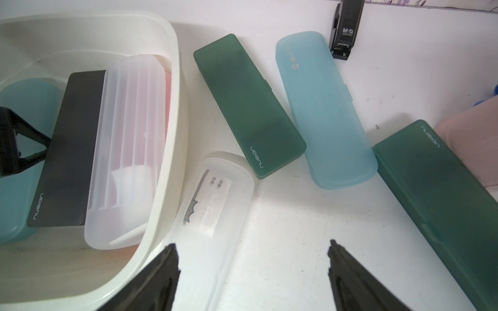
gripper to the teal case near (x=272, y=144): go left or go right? right
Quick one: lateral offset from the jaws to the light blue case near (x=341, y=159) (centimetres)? 10.8 centimeters to the right
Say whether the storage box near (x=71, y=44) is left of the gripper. yes
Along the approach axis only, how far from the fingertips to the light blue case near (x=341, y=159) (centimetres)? 12.1 centimeters
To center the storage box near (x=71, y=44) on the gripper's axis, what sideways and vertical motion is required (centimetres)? 24.7 centimeters to the left, 10.7 centimeters up
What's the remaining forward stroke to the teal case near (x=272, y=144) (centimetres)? 13.0 centimeters
